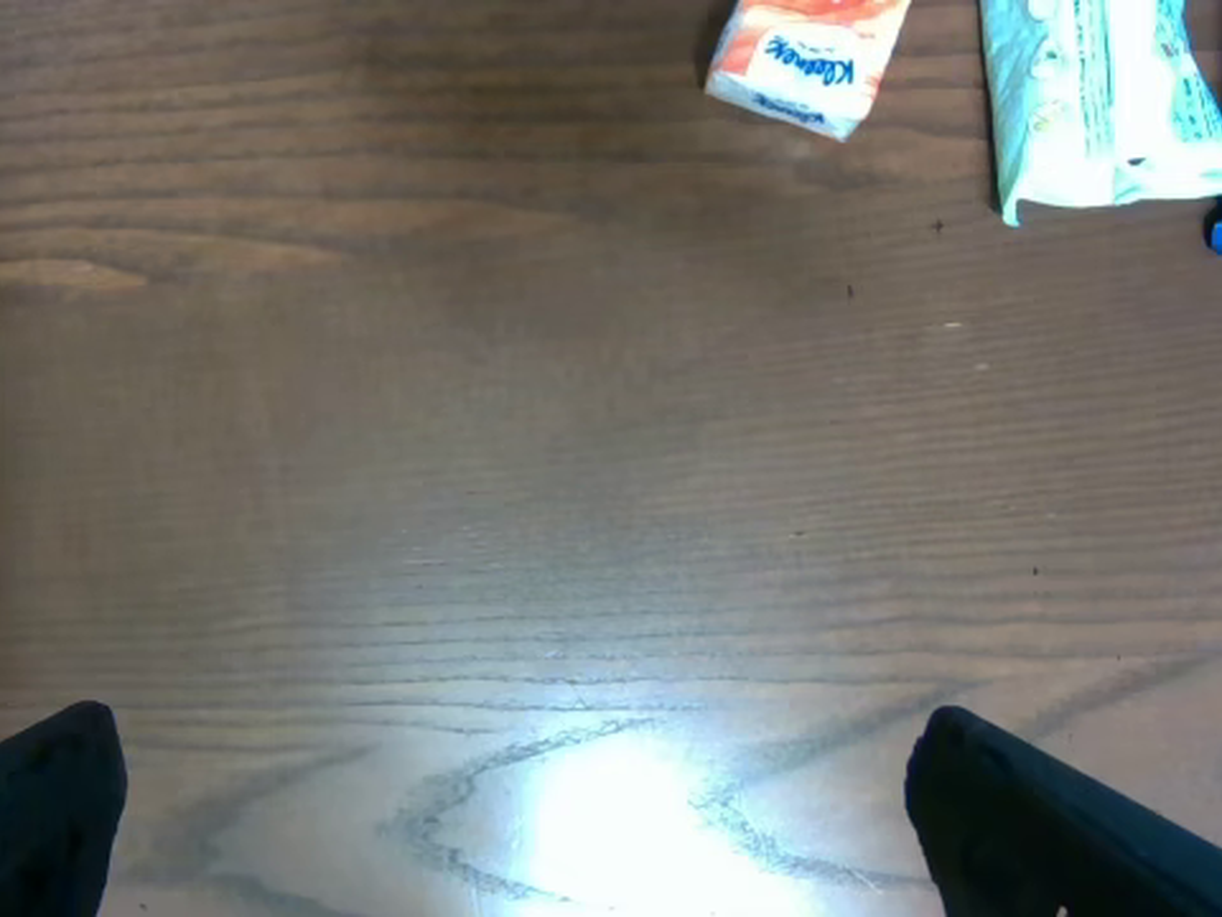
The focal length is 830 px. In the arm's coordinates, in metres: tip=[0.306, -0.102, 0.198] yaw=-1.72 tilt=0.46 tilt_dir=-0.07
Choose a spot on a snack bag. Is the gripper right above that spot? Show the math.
Snack bag: at (1111, 128)
Going straight down, the gripper lands at: (529, 553)
Gap right in the picture ≈ 0.191 m
Gap up in the picture ≈ 0.146 m
Picture right, in the arm's axes = (cos(yaw), sin(yaw)) = (cos(-1.72), sin(-1.72)) = (-0.149, -0.989)
Picture up, in the arm's axes = (-sin(yaw), cos(yaw)) = (0.989, -0.149)
Move = gap right × picture right + gap up × picture up = 0.191 × (-0.149, -0.989) + 0.146 × (0.989, -0.149) = (0.116, -0.211) m
Goal = tip + move = (0.306, -0.102) + (0.116, -0.211) = (0.422, -0.313) m
Length of the move = √(0.116² + (-0.211)²) = 0.241 m
Lined up (within 0.02 m)? 0.241 ≥ 0.02, so no
